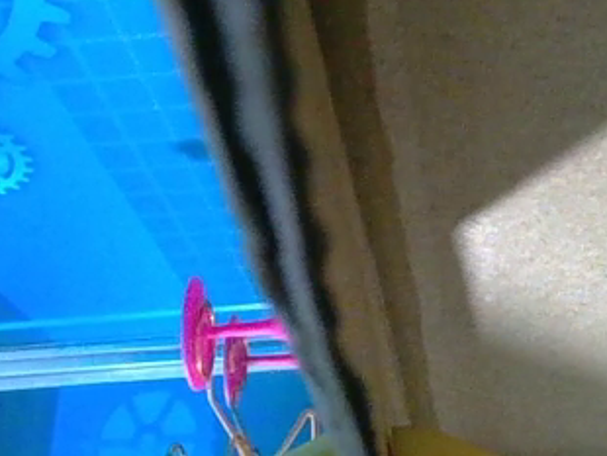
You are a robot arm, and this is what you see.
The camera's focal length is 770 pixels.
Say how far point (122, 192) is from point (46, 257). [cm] ~15.5 cm
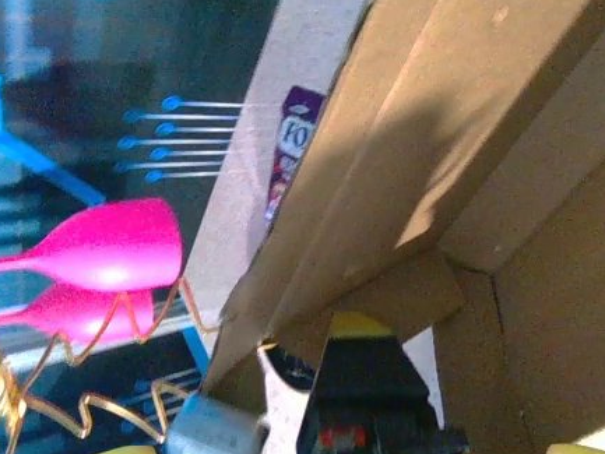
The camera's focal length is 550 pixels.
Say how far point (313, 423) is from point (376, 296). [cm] ~10.5 cm
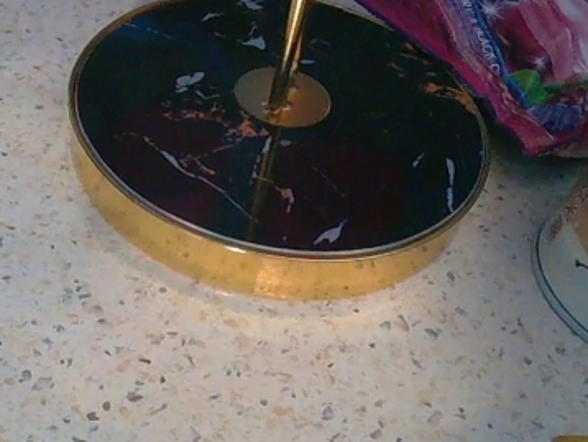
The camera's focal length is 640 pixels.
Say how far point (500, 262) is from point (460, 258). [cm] ~1.5 cm
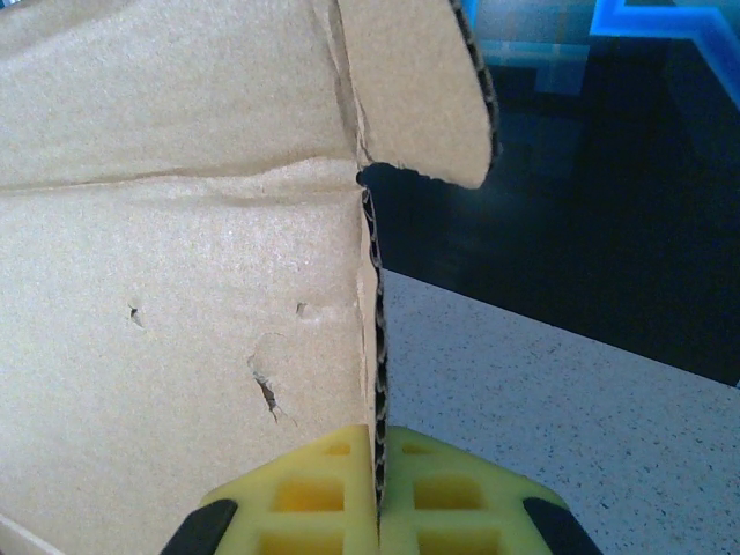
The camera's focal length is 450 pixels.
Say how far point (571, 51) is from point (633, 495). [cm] ~30.5 cm
